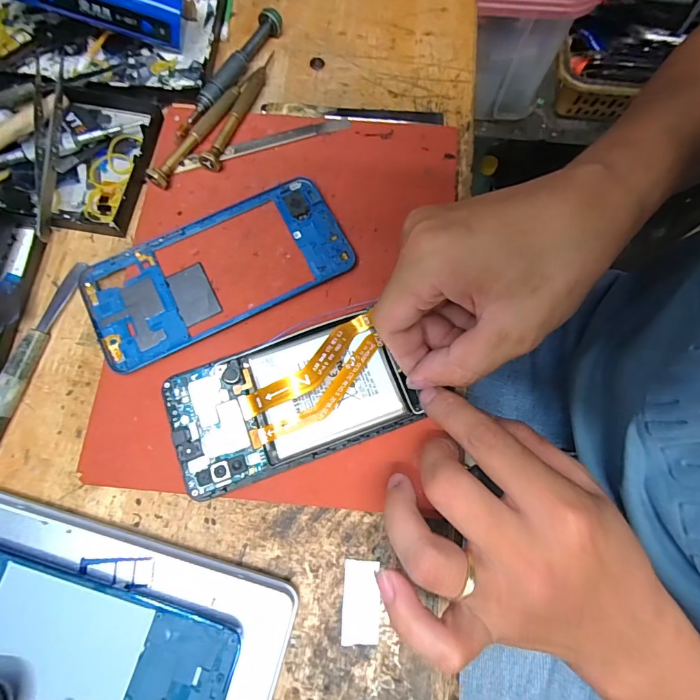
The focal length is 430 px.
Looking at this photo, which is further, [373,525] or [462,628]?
[373,525]

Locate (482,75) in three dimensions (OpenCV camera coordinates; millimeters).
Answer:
(143, -297, 461)

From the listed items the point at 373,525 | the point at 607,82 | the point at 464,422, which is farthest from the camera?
the point at 607,82

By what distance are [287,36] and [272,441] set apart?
298mm

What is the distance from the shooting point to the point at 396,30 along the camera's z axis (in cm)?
32.4

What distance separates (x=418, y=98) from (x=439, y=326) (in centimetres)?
18.6

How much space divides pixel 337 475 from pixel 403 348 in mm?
78

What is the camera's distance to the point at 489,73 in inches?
18.07

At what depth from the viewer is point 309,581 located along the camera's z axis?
224mm

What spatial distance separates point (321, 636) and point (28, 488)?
0.176 metres

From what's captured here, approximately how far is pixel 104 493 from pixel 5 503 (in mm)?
45

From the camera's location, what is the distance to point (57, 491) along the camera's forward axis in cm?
23.3

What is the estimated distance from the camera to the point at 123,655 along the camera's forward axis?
0.209 metres

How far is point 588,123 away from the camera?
520 mm

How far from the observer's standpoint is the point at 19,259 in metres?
0.268

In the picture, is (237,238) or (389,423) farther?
(237,238)

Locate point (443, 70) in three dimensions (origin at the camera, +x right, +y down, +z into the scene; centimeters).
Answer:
(6.9, -20.6, 31.5)

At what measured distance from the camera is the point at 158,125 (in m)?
0.293

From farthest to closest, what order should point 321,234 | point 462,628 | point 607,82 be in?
point 607,82
point 321,234
point 462,628

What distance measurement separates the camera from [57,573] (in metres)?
0.217

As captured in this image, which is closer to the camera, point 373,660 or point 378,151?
point 373,660

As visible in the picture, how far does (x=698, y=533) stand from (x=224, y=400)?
0.302 metres

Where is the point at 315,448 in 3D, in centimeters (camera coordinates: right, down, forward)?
(-1.9, 5.4, 23.2)
